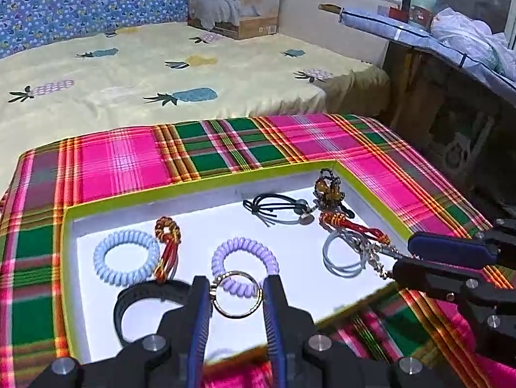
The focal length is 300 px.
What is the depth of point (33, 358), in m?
0.15
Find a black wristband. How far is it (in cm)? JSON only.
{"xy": [174, 291], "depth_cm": 19.6}
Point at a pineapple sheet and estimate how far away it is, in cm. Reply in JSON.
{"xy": [278, 73], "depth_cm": 88.9}
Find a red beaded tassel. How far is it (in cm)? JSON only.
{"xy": [166, 229], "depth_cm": 25.7}
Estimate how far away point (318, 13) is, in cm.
120.8
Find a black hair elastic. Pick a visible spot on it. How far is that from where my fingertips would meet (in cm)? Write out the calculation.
Where the fingertips would meet: at (234, 285), depth ≈ 13.1 cm
Black hair elastic: at (264, 204), depth ≈ 29.0 cm
Ahead = object depth - fingertip depth = 29.0 - 13.1 = 15.9 cm
Right of the fingertips ≈ 2.9 cm
Down from the fingertips ≈ -3.6 cm
Straight-line distance = sqrt(ahead^2 + right^2 + down^2) = sqrt(15.9^2 + 2.9^2 + (-3.6)^2) = 16.6 cm
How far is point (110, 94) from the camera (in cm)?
65.7
